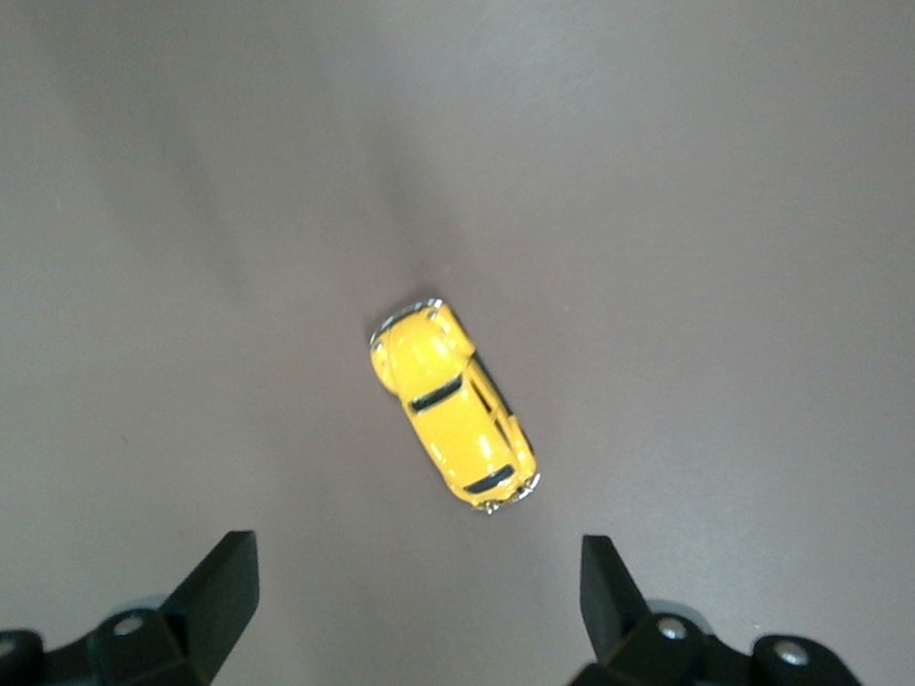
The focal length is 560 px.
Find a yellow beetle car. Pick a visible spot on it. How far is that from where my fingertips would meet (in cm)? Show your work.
Where the fingertips would meet: pixel (424, 546), depth ≈ 16.4 cm
Yellow beetle car: pixel (456, 406), depth ≈ 24.8 cm
Forward = object depth - fingertip depth = 24.8 - 16.4 = 8.4 cm
Right of the fingertips ≈ 0.9 cm
Down from the fingertips ≈ -3.2 cm
Straight-line distance = √(forward² + right² + down²) = √(8.4² + 0.9² + (-3.2)²) = 9.0 cm
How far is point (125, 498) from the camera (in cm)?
29.4
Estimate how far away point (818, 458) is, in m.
0.281
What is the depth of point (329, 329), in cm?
27.7
